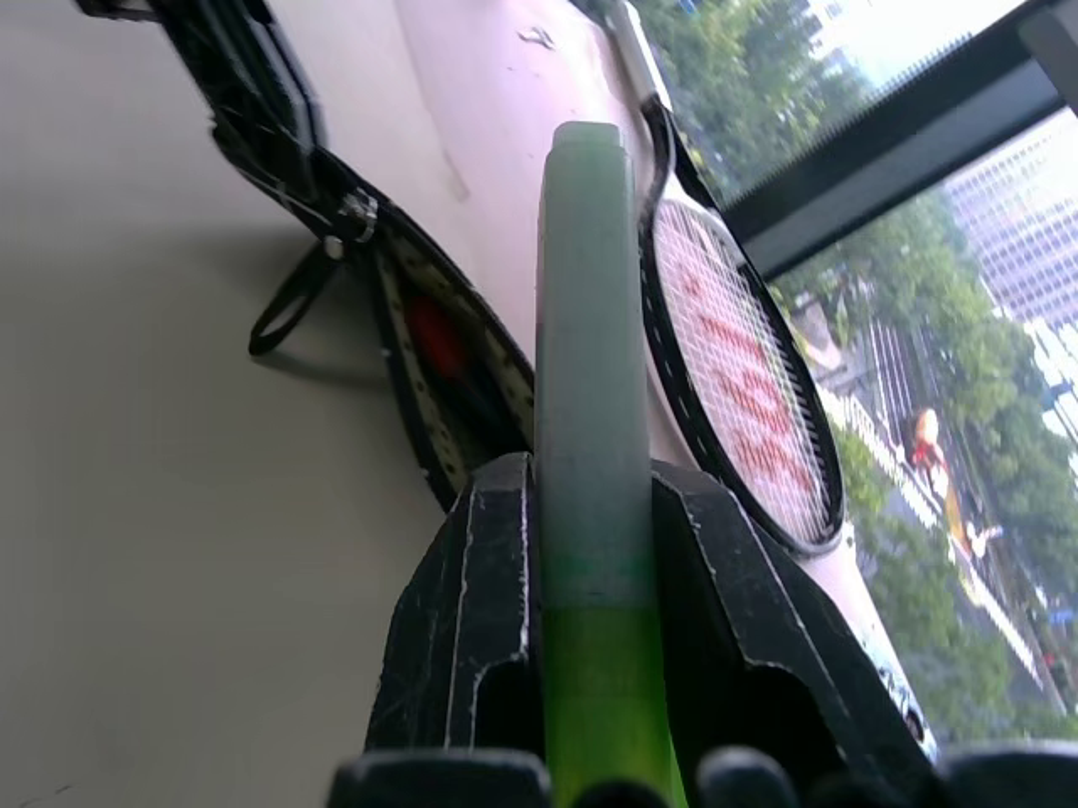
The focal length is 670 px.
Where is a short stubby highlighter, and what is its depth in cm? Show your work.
Location: (592, 423)
Opposite edges: (534, 472), (648, 463)
Size in pixels = √((648 - 534)² + (472 - 463)²) = 114 px
Physical size ≈ 1.5 cm
Depth = focal length × physical size / size in pixels = 670 × 1.5 / 114 = 8.8 cm
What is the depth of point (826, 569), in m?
0.451
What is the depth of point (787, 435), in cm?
49.7
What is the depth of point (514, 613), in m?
0.061
